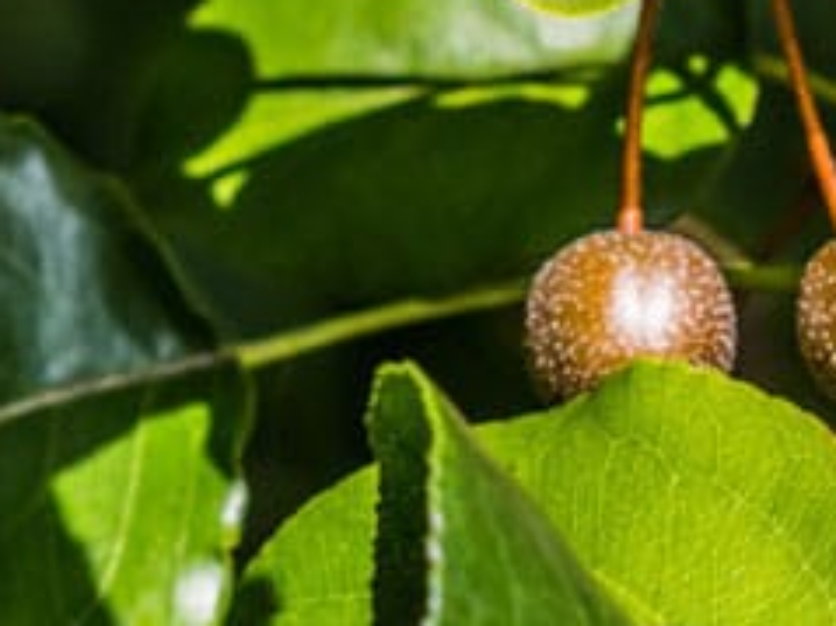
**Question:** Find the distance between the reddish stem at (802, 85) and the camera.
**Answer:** approx. 25.2 cm

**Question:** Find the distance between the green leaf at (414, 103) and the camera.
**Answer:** approx. 28.3 cm

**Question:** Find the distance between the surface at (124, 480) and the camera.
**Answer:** approx. 27.2 cm

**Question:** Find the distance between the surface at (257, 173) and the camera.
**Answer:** approx. 28.3 cm

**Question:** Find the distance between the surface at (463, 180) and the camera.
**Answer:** approx. 27.8 cm

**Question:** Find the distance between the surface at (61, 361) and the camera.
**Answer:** approx. 27.6 cm

